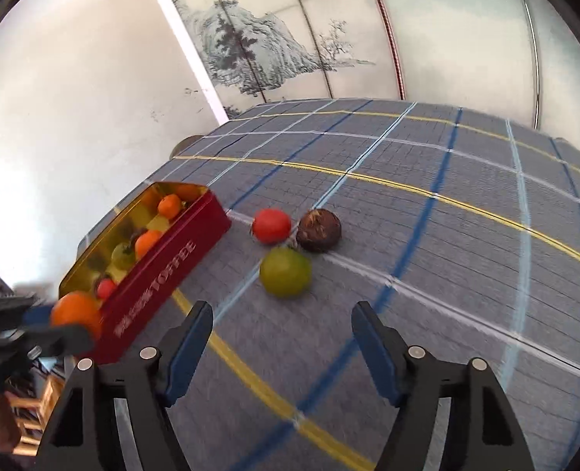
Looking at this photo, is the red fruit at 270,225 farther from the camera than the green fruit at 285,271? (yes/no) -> yes
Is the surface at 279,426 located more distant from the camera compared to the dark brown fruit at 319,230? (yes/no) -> no
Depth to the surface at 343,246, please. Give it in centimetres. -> 19.2cm
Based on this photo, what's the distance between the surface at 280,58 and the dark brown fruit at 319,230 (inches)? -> 51.0in
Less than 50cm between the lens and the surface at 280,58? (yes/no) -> no
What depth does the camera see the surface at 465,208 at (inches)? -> 6.9in
